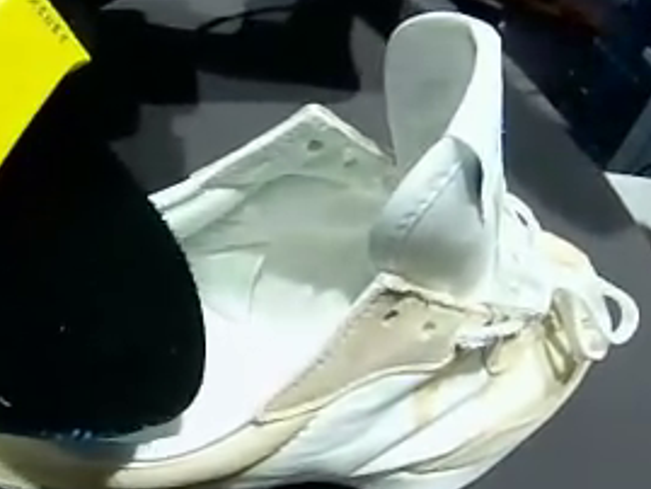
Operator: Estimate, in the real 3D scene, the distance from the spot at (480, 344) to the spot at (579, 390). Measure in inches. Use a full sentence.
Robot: distance from the spot at (480, 344) to the spot at (579, 390) is roughly 6 in
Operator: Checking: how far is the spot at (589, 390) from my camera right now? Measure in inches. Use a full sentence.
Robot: In this image, the depth of the spot at (589, 390) is roughly 10 in.
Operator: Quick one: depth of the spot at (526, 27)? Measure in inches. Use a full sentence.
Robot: The distance between the lens and the spot at (526, 27) is 116 in.
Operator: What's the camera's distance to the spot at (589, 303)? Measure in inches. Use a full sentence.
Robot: The depth of the spot at (589, 303) is 7 in.
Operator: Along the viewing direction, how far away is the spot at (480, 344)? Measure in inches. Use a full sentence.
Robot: The distance between the lens and the spot at (480, 344) is 6 in.
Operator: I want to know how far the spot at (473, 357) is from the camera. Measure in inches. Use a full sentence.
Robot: The camera depth at the spot at (473, 357) is 6 in.
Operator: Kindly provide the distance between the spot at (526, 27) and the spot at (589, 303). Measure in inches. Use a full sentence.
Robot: The real-world distance between the spot at (526, 27) and the spot at (589, 303) is approximately 133 in.
